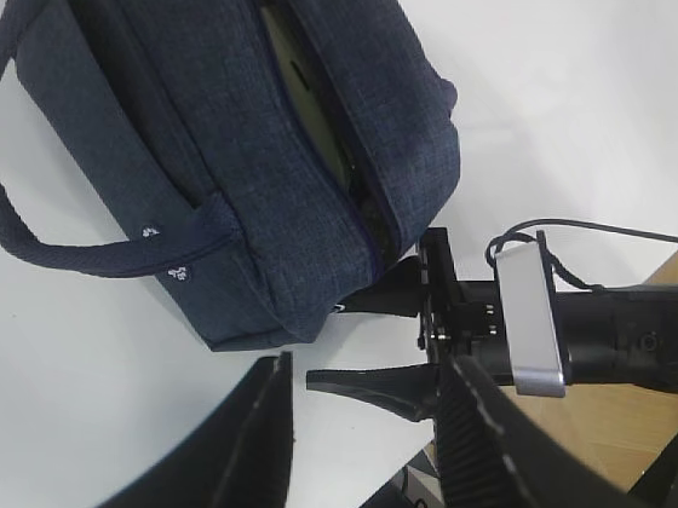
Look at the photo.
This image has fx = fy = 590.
How far from the surface at x=507, y=423 is the surface at x=22, y=126?
(1) 15.1 inches (2) 9.1 inches (3) 3.3 inches (4) 5.5 inches
1

Compute the depth of the surface at x=22, y=126 in camera coordinates.
(1) 15.1 inches (2) 7.5 inches (3) 30.1 inches
1

Tell me how far into the scene the surface at x=95, y=408 sits, measured from the camera.
(1) 15.1 inches (2) 4.0 inches (3) 29.2 inches (4) 7.8 inches
1

